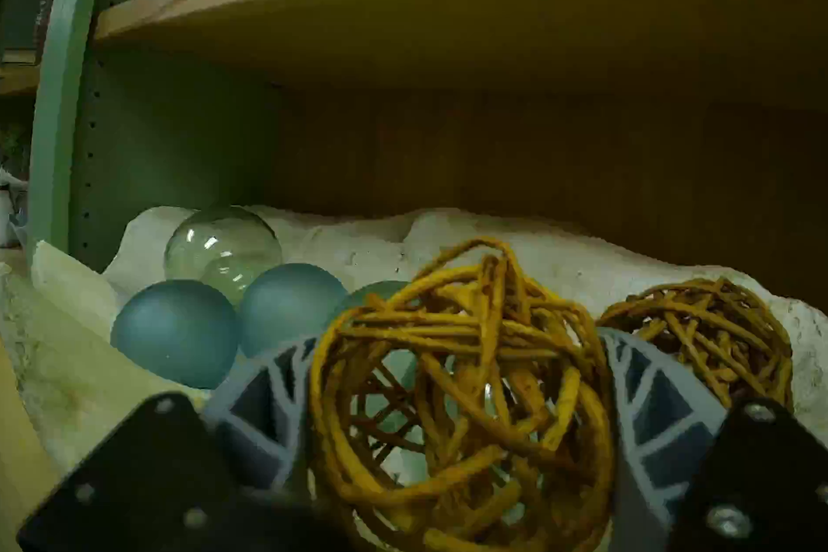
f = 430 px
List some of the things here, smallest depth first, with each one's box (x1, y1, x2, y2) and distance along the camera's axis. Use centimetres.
blue frosted glass ball: [110, 280, 238, 389]; 26.0 cm
blue frosted glass ball: [239, 263, 347, 357]; 31.4 cm
clear glass ball: [164, 206, 283, 303]; 36.0 cm

